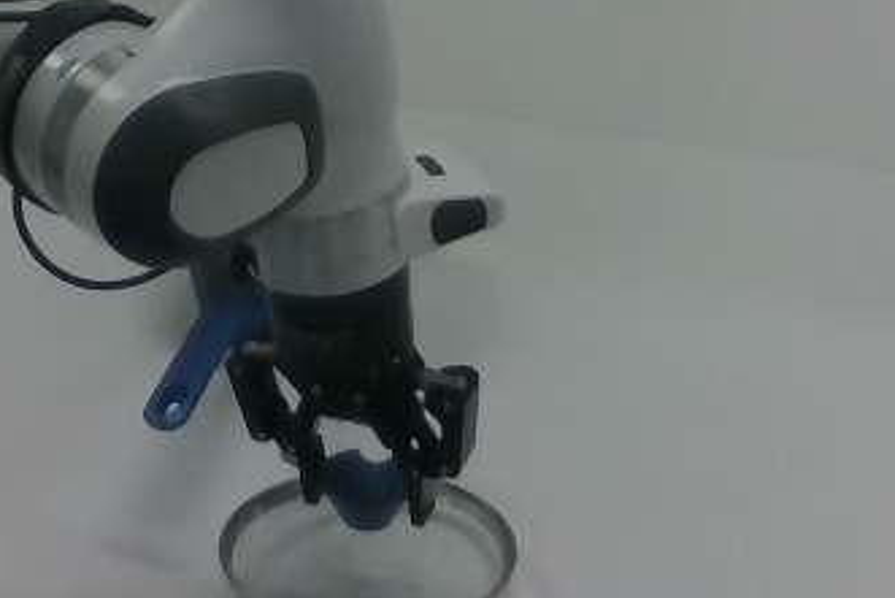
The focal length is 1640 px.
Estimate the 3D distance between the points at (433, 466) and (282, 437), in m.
0.091
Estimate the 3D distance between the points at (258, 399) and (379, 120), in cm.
20.6
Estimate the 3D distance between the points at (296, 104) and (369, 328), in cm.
15.1
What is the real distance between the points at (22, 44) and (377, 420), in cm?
27.5
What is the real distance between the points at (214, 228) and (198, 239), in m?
0.009
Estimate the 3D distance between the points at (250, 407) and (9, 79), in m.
0.256
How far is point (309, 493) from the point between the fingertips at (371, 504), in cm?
3.6
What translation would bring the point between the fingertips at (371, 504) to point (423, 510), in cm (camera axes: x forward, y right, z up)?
-2.5, 2.9, 0.2
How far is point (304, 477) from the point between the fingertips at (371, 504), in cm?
4.2
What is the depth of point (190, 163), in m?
0.696
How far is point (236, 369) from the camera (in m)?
0.896
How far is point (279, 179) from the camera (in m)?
0.728
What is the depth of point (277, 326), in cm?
83.9
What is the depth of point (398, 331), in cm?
84.4
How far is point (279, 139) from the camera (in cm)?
72.1
